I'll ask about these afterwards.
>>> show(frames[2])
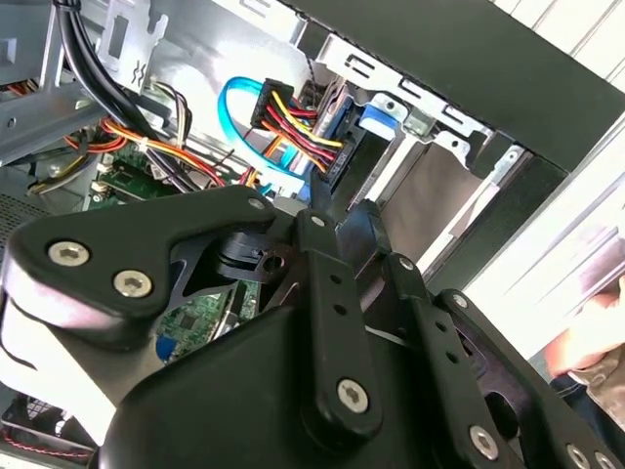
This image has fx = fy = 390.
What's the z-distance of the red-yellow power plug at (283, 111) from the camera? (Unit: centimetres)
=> Approximately 18.0 centimetres.
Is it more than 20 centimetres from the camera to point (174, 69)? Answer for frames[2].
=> Yes.
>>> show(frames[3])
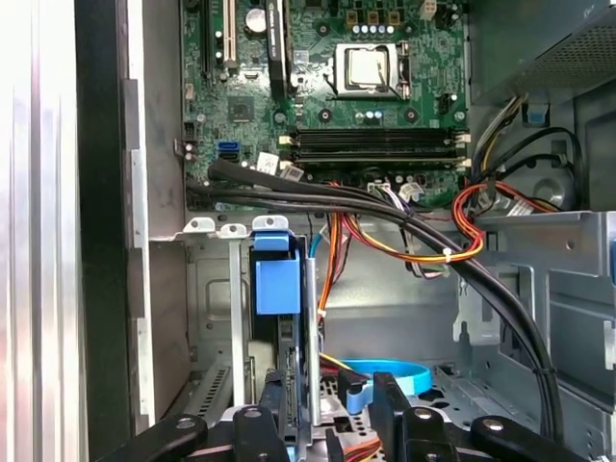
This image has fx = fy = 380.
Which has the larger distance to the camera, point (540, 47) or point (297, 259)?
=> Point (540, 47).
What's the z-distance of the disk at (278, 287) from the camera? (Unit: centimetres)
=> Approximately 18.5 centimetres.
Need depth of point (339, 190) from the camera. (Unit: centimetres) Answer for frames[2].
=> Approximately 20.2 centimetres.
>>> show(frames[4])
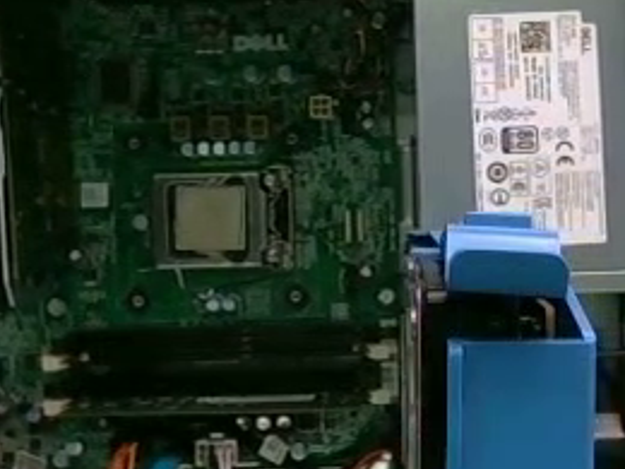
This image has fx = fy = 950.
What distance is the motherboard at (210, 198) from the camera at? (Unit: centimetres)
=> Approximately 45.4 centimetres.
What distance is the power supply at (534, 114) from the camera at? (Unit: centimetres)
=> Approximately 30.5 centimetres.
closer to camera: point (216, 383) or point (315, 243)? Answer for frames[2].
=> Point (216, 383).
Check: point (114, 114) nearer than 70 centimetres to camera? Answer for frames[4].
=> Yes.
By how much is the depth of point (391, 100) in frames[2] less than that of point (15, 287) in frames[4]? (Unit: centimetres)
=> 23.2 centimetres.
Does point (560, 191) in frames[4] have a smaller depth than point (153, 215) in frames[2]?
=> No.
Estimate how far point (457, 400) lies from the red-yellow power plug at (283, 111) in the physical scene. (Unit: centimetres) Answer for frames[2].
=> Approximately 14.5 centimetres.
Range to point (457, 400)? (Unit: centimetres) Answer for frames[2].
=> Approximately 7.4 centimetres.
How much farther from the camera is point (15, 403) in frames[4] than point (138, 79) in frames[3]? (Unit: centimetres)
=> 29.8 centimetres.
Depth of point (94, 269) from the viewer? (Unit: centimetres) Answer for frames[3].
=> Approximately 16.4 centimetres.
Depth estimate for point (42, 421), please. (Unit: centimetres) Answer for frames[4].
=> Approximately 46.7 centimetres.
